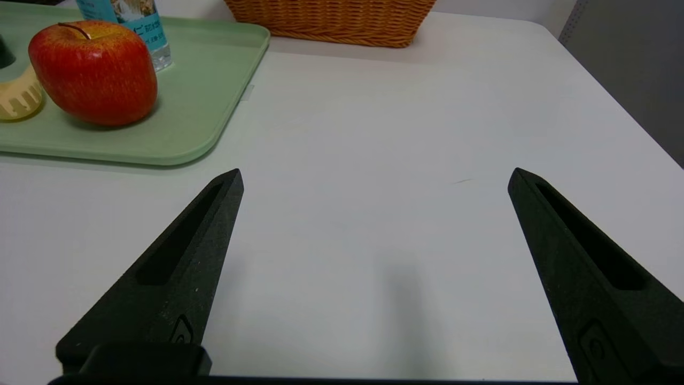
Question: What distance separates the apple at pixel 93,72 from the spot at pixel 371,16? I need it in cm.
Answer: ~29 centimetres

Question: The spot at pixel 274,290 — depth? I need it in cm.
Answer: ~20 centimetres

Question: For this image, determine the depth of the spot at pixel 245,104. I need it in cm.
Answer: ~33 centimetres

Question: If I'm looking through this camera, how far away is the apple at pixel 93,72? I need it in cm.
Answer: ~24 centimetres

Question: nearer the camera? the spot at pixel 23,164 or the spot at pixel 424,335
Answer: The spot at pixel 424,335

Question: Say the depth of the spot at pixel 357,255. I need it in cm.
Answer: ~22 centimetres

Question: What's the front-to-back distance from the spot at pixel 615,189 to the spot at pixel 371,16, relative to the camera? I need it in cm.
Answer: ~13 centimetres

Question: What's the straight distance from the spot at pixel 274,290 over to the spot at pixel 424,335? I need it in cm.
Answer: ~9 centimetres

